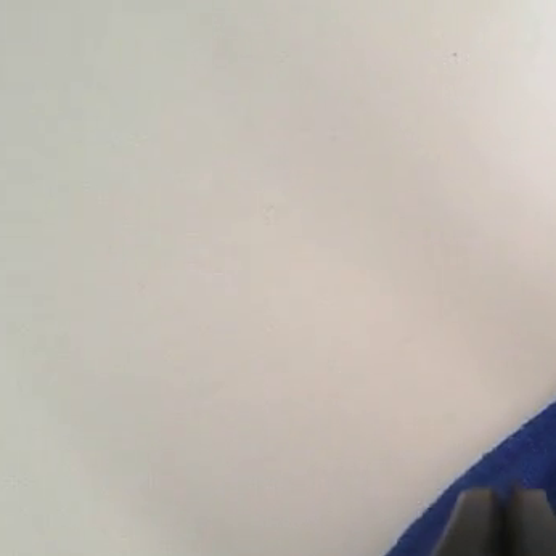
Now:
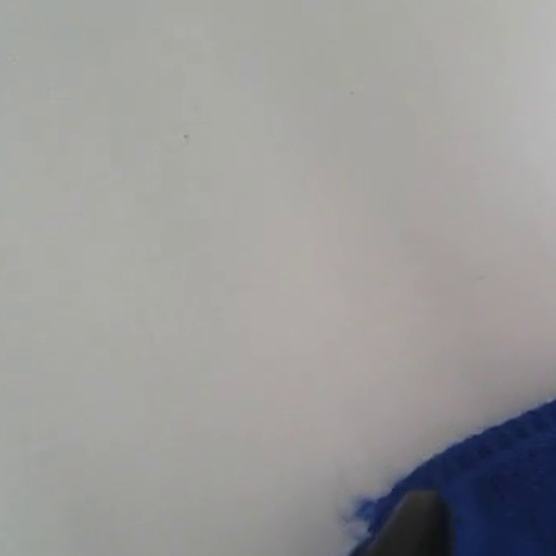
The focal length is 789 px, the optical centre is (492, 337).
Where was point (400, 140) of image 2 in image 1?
[327, 234]
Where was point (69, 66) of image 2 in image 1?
[35, 247]
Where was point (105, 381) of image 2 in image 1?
[118, 504]
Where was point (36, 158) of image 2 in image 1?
[23, 331]
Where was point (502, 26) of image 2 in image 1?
[395, 111]
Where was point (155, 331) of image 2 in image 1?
[151, 451]
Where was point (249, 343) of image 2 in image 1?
[233, 441]
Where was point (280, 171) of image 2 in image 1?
[229, 287]
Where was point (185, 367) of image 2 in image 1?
[183, 475]
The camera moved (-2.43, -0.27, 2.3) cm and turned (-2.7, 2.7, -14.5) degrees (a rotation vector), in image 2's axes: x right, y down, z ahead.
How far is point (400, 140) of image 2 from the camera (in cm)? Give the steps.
Same point in image 1: (327, 234)
Lens distortion: small
Without the rotation = (327, 234) rotated by (2.7, -2.7, 14.5) degrees = (323, 151)
Parallax in x = 323 - 400 = -77 px
Pixels from centre = 323 - 492 = -169 px
Depth = (focal length * move right - pixels from centre * move ahead) / parallax = (789 * (-2.43) - (-169) * 2.3) / (-77) = (-1917.27 - (-388.7)) / (-77) = -1528.57 / (-77) = 19.9 cm
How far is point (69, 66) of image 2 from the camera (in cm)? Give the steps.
Same point in image 1: (35, 247)
Lens distortion: too large to triangulate
Estimated depth: about 18.9 cm
